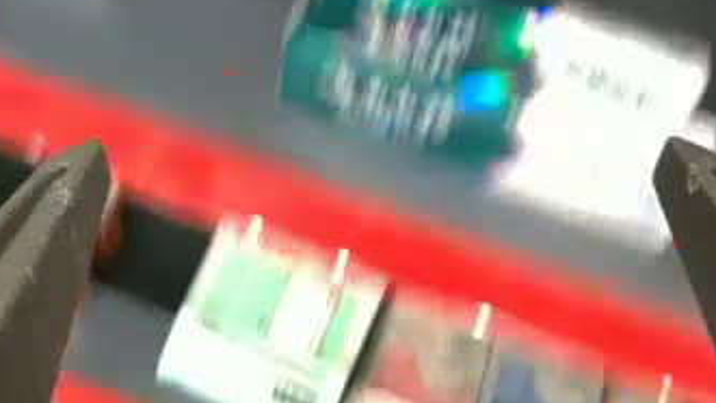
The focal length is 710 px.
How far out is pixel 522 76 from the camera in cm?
34.5

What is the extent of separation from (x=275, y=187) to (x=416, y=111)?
0.076 meters

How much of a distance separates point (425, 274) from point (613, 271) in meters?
0.086

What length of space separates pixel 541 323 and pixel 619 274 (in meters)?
0.042

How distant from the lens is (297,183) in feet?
1.109

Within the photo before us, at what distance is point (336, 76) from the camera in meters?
0.344

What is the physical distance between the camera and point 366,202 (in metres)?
0.337

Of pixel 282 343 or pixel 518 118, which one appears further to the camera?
pixel 282 343

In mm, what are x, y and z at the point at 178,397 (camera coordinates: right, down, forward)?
(-179, 193, 703)

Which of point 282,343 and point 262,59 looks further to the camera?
point 282,343

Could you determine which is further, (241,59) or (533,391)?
(533,391)

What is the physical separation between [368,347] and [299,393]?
89 mm

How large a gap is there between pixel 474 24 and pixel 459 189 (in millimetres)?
91

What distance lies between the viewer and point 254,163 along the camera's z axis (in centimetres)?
34.1

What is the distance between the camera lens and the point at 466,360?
0.727 m

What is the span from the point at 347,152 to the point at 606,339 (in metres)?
0.149

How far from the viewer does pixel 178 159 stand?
0.346 metres

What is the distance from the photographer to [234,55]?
1.286 ft

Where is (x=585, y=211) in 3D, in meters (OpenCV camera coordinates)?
(0.109, 0.004, 0.352)

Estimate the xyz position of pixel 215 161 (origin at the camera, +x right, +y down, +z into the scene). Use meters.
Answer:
(-0.070, -0.019, 0.341)

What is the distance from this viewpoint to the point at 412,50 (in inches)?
13.61
